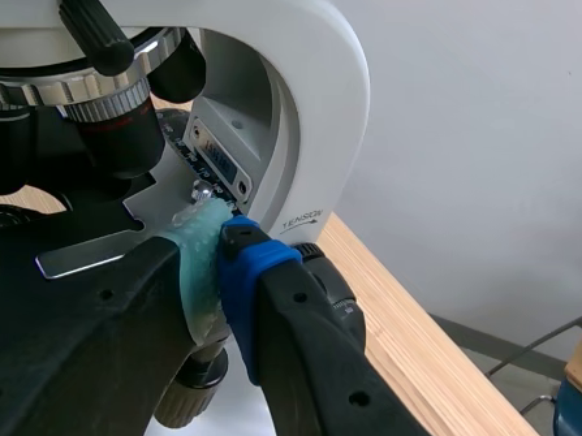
Query: Which is further off, the revolving nosepiece at x=39, y=80 or the spot at x=552, y=13?
Result: Farther: the spot at x=552, y=13
Query: What is the distance between the camera and the spot at x=335, y=431?
Result: Approximately 2.4 inches.
Query: How far would I have to move to get from the spot at x=54, y=33 to the revolving nosepiece at x=39, y=80 in a straight line?
Result: About 0.5 inches, straight-line.
Query: Is the spot at x=47, y=232 less than 3 inches away from where the picture was taken? Reply YES or NO.
Result: NO
Query: Where along the depth axis is the spot at x=471, y=289, counting from the camera?
Result: The spot at x=471, y=289 sits about 54.5 inches away.
Query: Please report the distance between the lens and the spot at x=54, y=33.
Result: The camera is 4.2 inches from the spot at x=54, y=33.
Query: Taking depth into account, what's the distance between the spot at x=335, y=431 and the spot at x=443, y=120?
Result: Close to 41.8 inches.
